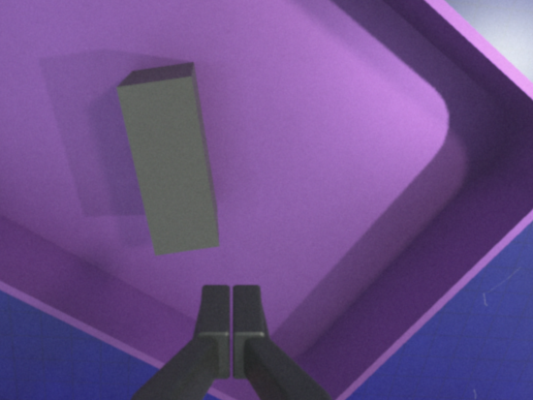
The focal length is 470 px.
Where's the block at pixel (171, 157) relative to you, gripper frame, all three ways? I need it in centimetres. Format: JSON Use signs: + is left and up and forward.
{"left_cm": 2.6, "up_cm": 1.1, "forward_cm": 8.3}

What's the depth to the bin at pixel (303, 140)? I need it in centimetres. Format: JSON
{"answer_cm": 25.3}

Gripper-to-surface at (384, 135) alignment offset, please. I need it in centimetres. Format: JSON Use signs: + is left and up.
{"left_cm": -8.3, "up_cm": 0.1}

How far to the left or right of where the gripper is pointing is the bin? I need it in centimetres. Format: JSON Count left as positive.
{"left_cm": -3.9}

